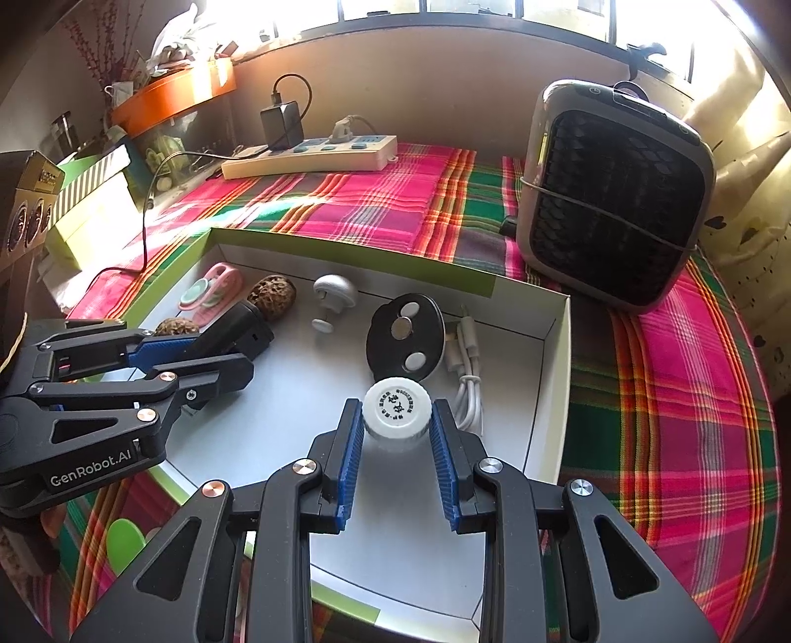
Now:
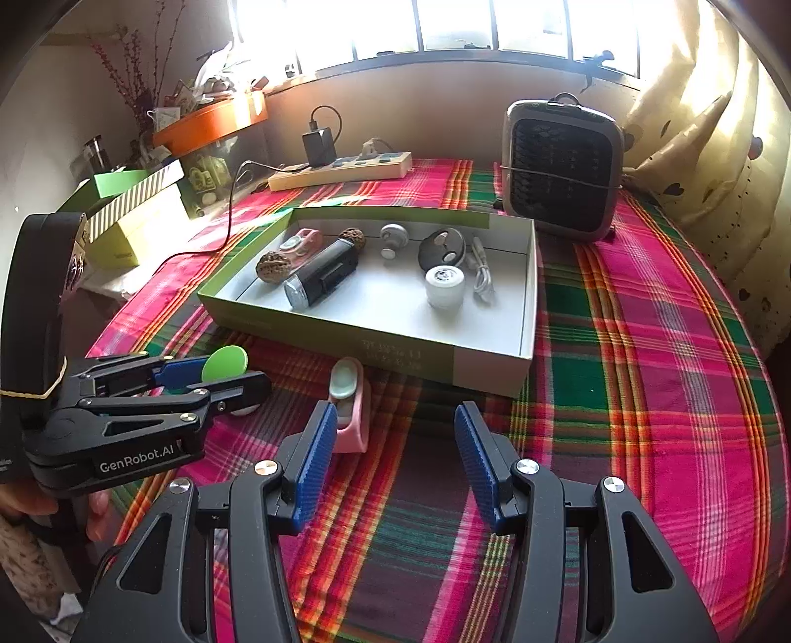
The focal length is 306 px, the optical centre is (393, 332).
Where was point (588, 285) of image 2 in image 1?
[624, 403]
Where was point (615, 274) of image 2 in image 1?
[660, 376]
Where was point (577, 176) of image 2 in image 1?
[643, 222]
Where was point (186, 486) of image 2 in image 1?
on the gripper
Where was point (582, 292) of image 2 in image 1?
[615, 417]
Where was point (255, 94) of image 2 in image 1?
[220, 62]
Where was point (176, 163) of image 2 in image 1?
[120, 150]
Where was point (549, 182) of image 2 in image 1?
[597, 222]
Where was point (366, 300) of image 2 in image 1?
[278, 417]
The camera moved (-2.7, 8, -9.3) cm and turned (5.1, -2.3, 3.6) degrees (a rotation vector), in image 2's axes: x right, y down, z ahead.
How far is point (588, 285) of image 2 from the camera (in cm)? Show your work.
Match in image 1: (624, 403)
Lens distortion: too large to triangulate
Estimated depth ≈ 21.2 cm
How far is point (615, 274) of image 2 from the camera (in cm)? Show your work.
Match in image 1: (660, 376)
Lens distortion: too large to triangulate
Estimated depth ≈ 21.7 cm
